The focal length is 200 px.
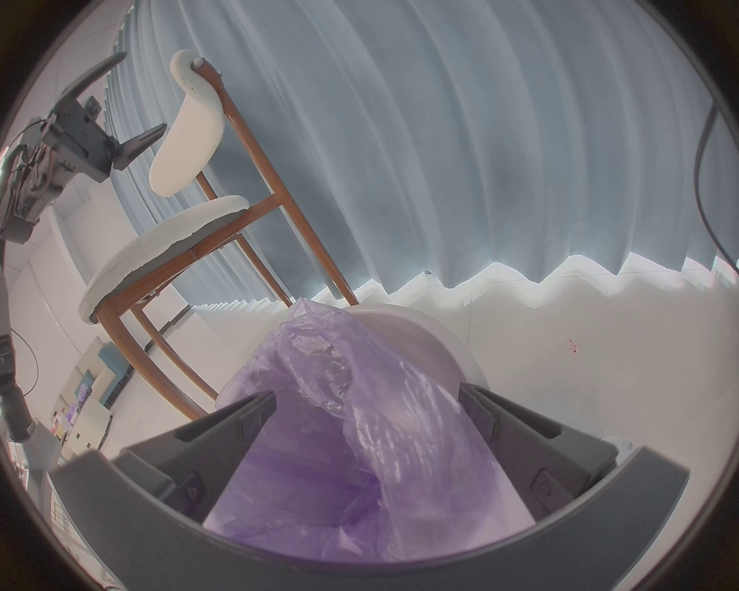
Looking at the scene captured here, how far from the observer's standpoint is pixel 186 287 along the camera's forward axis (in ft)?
6.46

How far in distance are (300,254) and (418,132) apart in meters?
0.56

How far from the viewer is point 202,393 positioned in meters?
0.62

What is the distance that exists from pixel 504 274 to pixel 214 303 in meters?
2.25

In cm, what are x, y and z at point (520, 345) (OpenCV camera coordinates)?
(28.9, 9.2, 31.8)

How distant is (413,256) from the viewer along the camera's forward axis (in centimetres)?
56.0

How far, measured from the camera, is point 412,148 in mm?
297

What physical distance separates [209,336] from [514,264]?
1.64 m

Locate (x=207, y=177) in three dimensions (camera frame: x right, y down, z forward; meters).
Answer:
(-0.531, -0.391, 0.479)

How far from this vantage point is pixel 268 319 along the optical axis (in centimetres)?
87.3

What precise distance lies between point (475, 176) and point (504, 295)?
283mm

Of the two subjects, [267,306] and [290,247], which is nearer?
[290,247]

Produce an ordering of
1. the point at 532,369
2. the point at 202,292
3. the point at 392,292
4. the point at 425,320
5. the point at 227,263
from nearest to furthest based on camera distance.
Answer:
1. the point at 425,320
2. the point at 532,369
3. the point at 392,292
4. the point at 227,263
5. the point at 202,292

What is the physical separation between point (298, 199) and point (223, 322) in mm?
1159

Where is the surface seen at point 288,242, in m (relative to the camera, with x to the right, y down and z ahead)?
(-0.288, -0.193, 0.673)

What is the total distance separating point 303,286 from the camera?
0.76 m

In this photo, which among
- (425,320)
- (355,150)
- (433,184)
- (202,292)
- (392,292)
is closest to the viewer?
(425,320)

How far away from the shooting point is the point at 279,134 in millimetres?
423

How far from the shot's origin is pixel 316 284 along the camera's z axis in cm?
77.5

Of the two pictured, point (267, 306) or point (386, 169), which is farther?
point (267, 306)

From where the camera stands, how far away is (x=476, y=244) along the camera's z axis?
429mm

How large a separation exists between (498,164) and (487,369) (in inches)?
15.52

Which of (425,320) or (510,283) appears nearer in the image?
(425,320)
